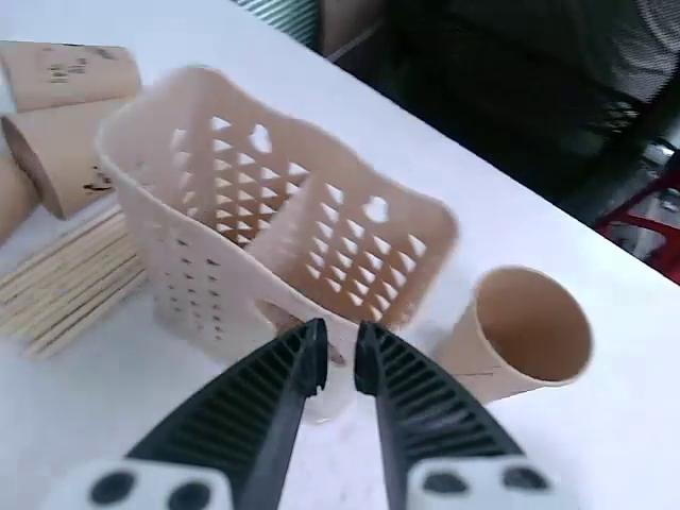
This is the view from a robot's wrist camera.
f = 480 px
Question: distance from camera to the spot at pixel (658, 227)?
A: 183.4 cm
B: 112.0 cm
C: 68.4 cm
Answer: B

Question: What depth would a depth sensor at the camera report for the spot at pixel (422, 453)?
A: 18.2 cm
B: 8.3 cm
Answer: B

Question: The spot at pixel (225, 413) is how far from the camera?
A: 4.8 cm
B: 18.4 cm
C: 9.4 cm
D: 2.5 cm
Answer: C

